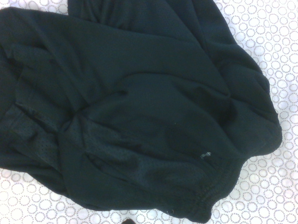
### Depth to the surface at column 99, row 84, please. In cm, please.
45.7 centimeters.

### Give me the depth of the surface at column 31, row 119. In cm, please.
46.2 centimeters.

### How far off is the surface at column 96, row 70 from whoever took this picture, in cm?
45.7 centimeters.

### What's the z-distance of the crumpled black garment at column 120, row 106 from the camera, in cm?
43.8 centimeters.

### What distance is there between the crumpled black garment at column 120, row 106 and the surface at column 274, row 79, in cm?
22.7 centimeters.

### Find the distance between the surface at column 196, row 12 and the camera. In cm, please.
47.1 centimeters.

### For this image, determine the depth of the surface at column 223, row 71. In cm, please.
45.3 centimeters.

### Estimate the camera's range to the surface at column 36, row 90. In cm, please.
46.7 centimeters.

